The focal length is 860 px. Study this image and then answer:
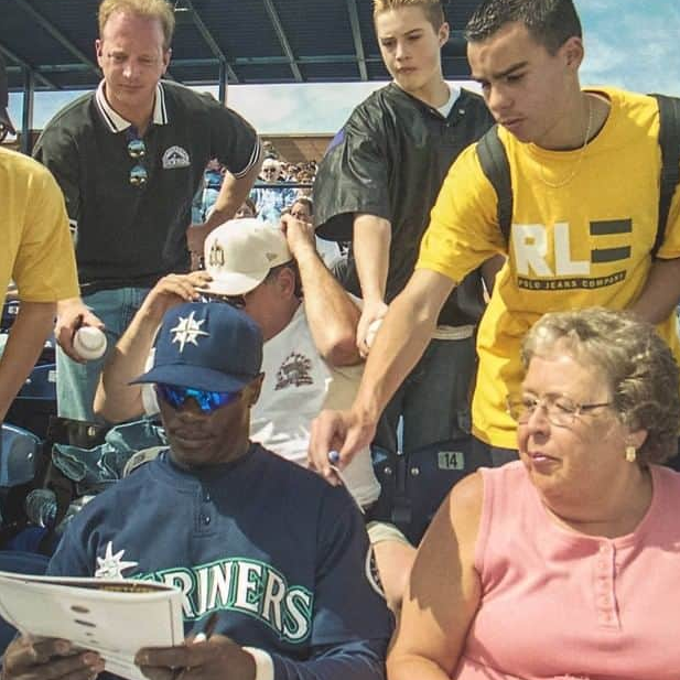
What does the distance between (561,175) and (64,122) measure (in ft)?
7.00

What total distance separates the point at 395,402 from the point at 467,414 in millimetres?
261

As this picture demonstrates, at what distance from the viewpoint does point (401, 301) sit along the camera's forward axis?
88.8 inches

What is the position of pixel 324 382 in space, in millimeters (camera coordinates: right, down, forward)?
(-44, 134, 2693)

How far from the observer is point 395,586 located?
2.18 metres

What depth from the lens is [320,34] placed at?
13356mm

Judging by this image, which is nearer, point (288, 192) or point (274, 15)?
point (288, 192)

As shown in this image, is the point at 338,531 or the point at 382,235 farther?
the point at 382,235

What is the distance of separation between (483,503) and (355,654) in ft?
1.36

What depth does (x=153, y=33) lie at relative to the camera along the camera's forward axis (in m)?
3.48

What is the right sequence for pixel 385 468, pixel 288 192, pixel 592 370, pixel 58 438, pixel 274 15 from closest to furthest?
pixel 592 370, pixel 385 468, pixel 58 438, pixel 288 192, pixel 274 15

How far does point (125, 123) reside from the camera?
3.53 metres

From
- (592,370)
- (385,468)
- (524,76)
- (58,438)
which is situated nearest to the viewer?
(592,370)

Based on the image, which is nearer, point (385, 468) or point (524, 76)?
point (524, 76)

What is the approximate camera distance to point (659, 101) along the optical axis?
2284mm

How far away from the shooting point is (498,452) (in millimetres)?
2323

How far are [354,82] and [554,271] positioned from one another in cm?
1316

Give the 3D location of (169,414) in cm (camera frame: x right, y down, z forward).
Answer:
(-38, 17, 201)

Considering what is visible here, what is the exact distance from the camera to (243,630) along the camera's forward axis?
1802 millimetres

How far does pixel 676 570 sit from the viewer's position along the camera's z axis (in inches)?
66.0

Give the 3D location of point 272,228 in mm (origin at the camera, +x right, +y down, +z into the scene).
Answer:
(-206, -349, 2719)

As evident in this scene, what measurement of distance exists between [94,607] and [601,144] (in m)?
1.67

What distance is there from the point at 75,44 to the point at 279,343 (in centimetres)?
1318
